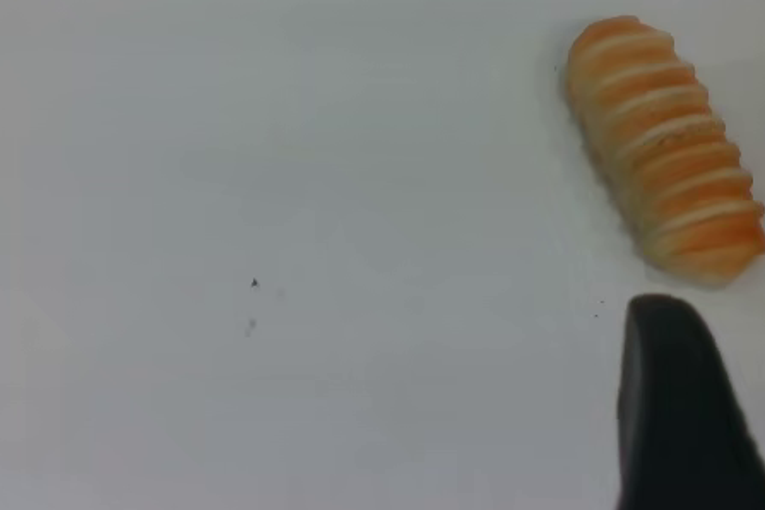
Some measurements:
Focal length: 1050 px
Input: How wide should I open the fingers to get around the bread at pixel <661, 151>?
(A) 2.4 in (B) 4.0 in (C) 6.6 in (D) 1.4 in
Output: (A) 2.4 in
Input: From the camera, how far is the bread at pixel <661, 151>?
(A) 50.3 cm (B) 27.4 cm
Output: (A) 50.3 cm
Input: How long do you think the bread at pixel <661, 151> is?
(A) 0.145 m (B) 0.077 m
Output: (A) 0.145 m
